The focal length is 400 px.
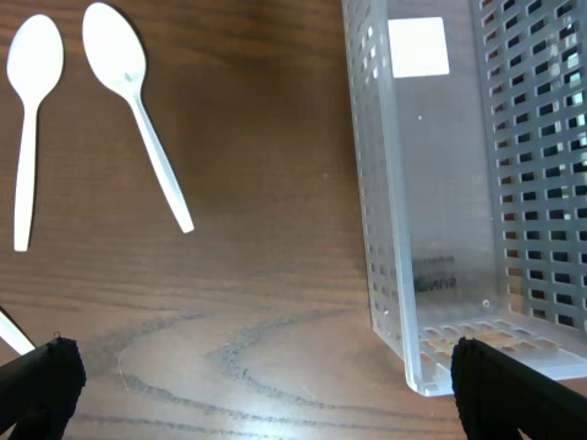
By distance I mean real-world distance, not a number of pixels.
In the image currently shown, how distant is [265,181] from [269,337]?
115mm

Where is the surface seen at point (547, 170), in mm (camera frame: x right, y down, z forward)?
(163, -32, 268)

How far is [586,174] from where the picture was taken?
0.784 feet

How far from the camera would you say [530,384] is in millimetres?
72

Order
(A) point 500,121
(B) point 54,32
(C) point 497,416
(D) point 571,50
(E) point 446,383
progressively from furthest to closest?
(A) point 500,121 > (B) point 54,32 > (D) point 571,50 > (E) point 446,383 > (C) point 497,416

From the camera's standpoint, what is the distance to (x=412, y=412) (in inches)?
12.11

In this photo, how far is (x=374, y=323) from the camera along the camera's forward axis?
301 millimetres

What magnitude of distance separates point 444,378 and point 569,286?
0.104m

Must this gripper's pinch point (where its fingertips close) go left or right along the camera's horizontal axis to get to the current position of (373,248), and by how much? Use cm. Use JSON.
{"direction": "right", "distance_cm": 6.3}

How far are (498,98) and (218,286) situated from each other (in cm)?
25.0

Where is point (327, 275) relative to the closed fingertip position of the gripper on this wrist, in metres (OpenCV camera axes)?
(0.033, 0.008, 0.205)

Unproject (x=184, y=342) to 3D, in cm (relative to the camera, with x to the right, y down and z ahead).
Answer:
(-7.9, 8.9, 28.1)

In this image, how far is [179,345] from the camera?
0.281 metres

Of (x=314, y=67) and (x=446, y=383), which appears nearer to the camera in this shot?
(x=446, y=383)

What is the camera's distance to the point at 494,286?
1.047ft

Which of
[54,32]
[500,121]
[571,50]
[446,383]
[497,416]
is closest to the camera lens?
[497,416]

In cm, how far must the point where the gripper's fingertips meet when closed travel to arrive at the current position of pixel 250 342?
20.4

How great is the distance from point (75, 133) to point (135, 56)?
0.230 ft

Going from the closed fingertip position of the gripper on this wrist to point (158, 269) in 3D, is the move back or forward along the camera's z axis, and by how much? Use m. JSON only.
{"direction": "forward", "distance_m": 0.185}

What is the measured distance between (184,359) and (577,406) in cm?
26.0

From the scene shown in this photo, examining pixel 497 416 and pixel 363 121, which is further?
pixel 363 121

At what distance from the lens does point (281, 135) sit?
0.297m

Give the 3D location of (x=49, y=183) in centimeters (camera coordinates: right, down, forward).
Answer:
(-17.4, -2.6, 26.9)

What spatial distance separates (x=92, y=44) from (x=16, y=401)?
276mm

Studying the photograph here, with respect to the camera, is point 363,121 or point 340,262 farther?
point 340,262

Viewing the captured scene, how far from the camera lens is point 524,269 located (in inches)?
11.65

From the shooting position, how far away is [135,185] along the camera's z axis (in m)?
0.278
